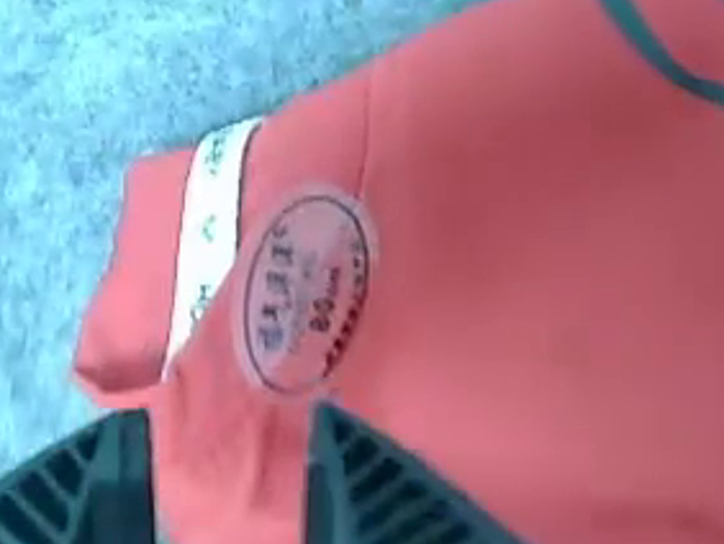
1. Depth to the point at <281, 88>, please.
The point at <281, 88> sits 22cm from the camera.
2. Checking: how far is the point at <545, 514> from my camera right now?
The point at <545, 514> has a depth from the camera of 20cm.
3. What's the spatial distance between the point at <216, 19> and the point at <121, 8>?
The point at <216, 19> and the point at <121, 8> sit about 2cm from each other.
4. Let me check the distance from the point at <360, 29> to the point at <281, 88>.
Going straight from the point at <360, 29> to the point at <281, 88> covers 2cm.
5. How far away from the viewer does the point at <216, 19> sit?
The range from the camera to the point at <216, 19> is 23cm.
